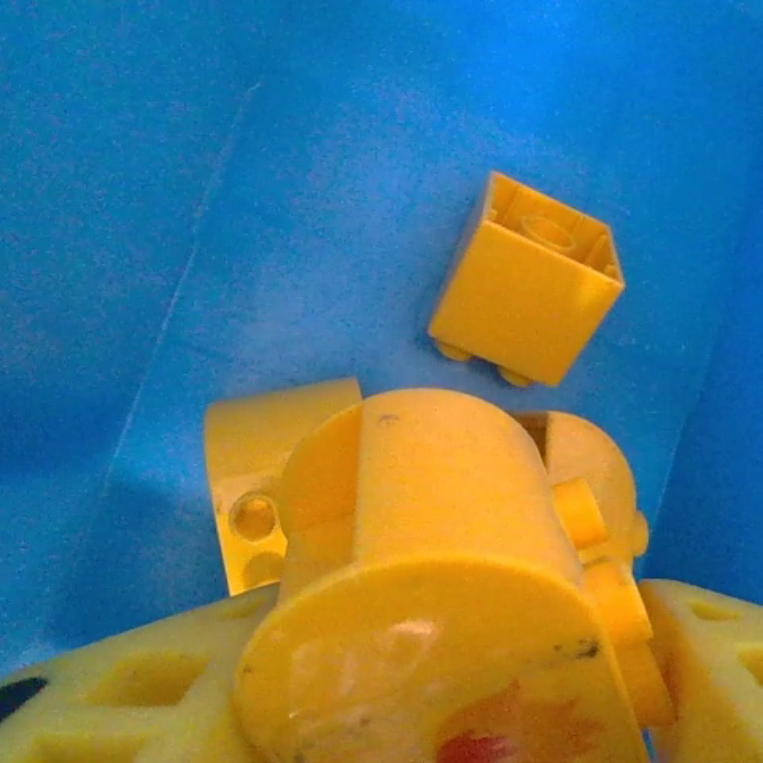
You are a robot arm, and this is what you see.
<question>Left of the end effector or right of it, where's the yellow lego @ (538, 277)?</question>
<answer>right</answer>
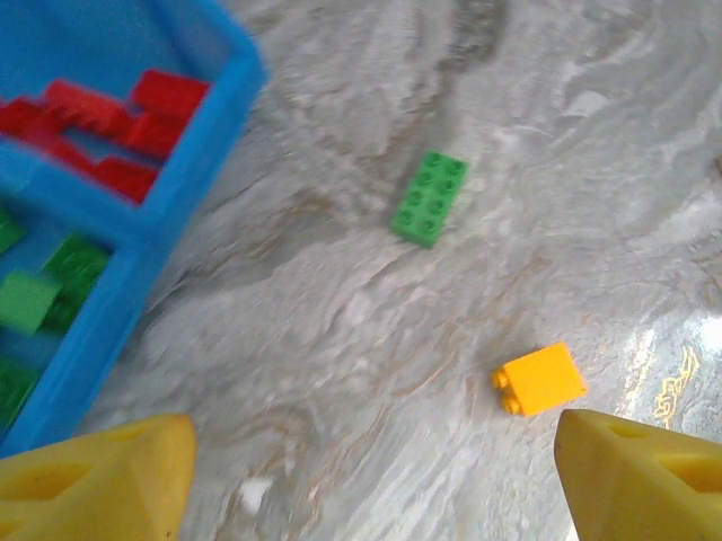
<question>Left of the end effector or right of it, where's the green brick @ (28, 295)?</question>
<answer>left</answer>
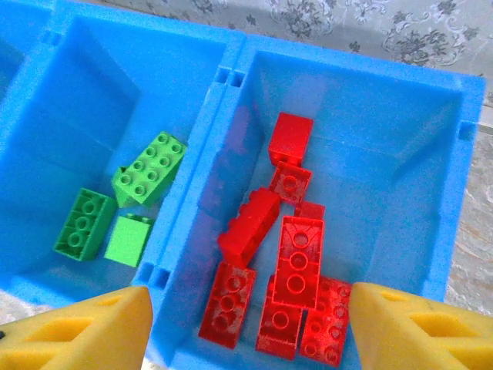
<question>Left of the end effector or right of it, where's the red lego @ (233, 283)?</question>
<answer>left</answer>
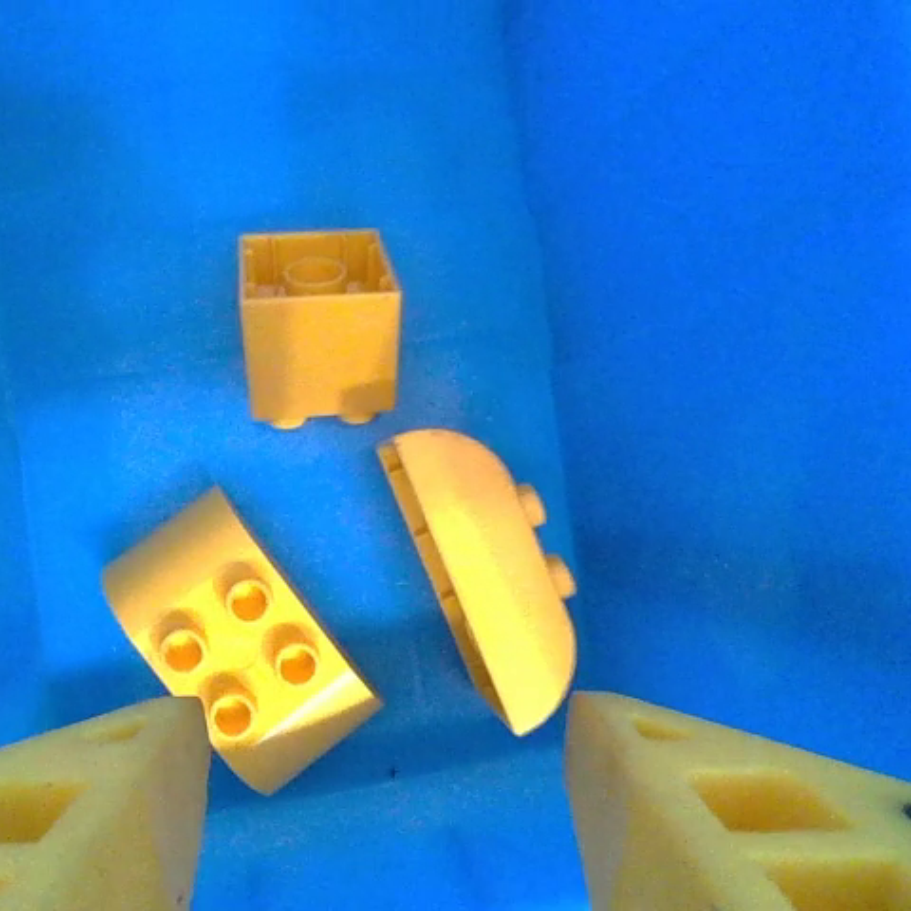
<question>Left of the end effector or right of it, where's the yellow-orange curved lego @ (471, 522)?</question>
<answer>right</answer>
